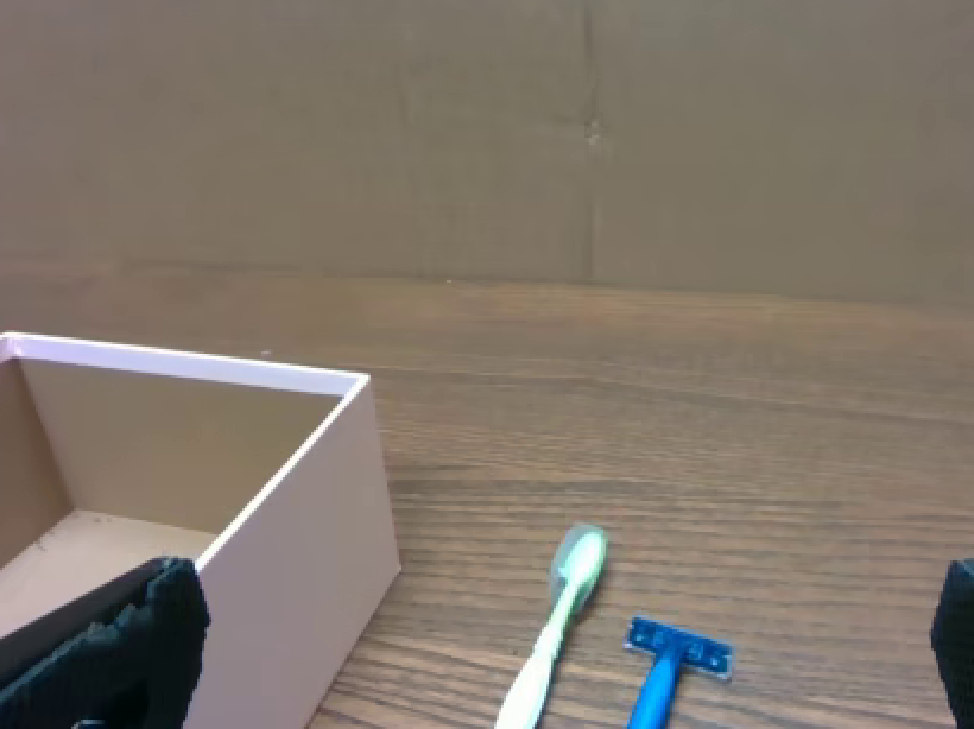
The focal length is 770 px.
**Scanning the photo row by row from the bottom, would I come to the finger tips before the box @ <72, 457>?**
Yes.

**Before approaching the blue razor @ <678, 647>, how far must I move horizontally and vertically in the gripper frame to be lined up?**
Move 4.6 centimetres right and 16.7 centimetres down.

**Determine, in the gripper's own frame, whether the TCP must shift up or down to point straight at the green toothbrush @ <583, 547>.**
Move the gripper down.

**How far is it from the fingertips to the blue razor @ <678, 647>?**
About 22.8 centimetres from the blue razor @ <678, 647>.

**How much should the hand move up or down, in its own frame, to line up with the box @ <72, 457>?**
Move 14.8 centimetres down.

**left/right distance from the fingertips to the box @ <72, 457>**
Best guess: 24.4 centimetres left.

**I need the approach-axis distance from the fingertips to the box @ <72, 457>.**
24.5 centimetres more.

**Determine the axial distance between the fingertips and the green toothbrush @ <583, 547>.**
Still 19.4 centimetres.

